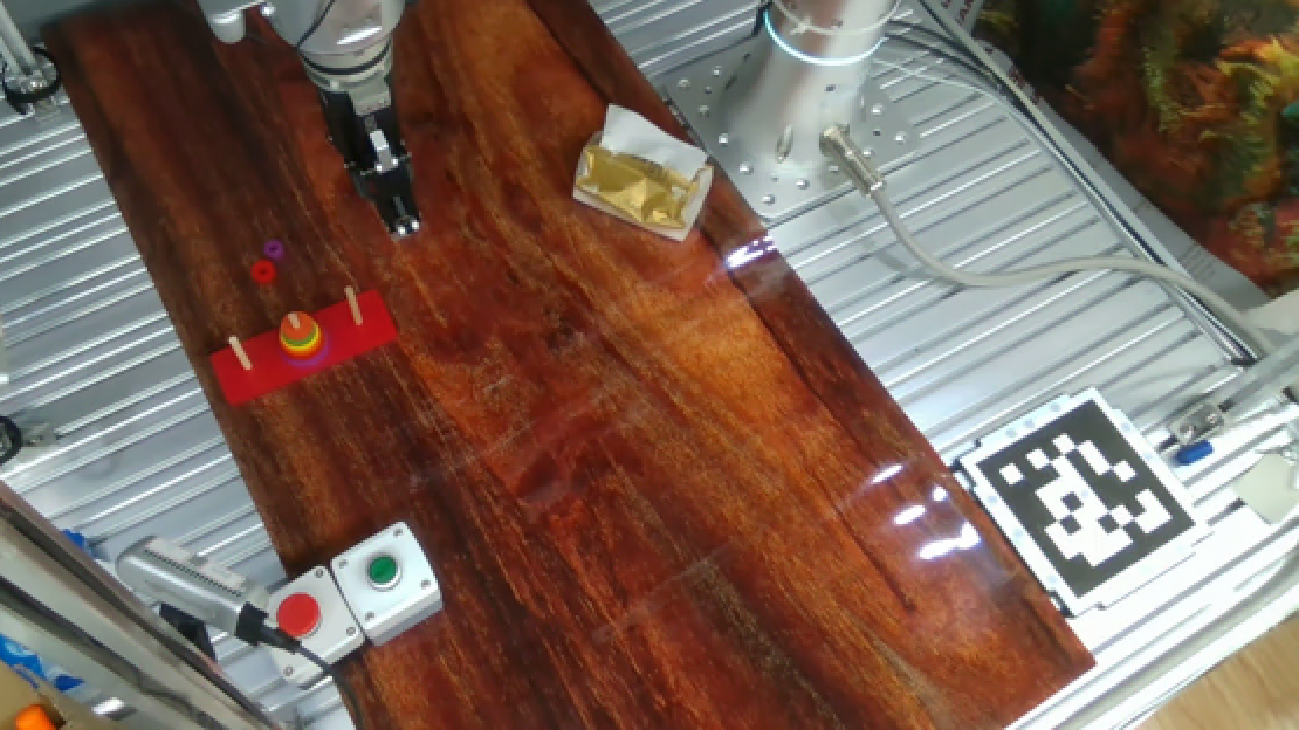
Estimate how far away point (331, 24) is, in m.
0.720
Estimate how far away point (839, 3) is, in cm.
101.2
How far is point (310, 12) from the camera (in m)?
0.710
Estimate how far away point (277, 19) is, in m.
0.733
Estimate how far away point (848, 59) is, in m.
1.083
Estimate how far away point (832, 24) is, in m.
1.036
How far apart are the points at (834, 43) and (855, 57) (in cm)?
4.1
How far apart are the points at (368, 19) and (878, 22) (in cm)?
55.5
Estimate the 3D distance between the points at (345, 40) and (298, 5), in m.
0.042
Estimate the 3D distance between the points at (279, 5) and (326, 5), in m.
0.035
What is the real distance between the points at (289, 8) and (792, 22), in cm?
54.3
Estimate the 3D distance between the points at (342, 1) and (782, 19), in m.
0.522
